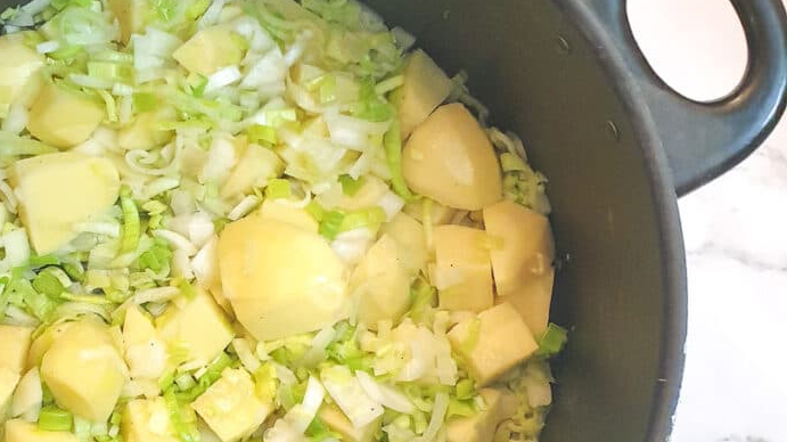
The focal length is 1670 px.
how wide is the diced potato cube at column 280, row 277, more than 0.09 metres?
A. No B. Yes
A
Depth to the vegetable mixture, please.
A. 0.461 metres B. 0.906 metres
A
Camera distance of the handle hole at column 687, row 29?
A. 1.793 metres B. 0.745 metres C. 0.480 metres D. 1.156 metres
C
